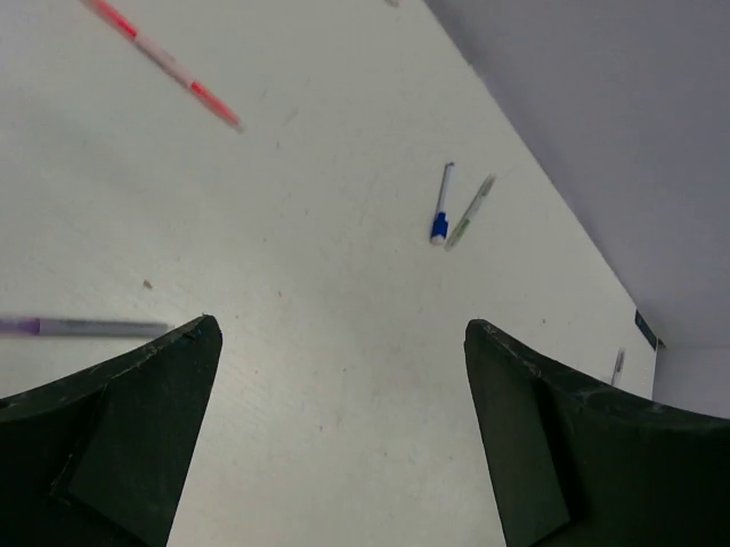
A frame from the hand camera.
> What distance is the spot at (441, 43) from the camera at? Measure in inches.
Around 23.0 in
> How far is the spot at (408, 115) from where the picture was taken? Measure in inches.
Around 20.6 in
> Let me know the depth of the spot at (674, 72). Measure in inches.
Around 20.6 in
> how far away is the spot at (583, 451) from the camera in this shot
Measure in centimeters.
Around 7.1 cm
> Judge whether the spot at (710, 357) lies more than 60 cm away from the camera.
Yes
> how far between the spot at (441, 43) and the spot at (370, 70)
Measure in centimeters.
Around 15.4 cm
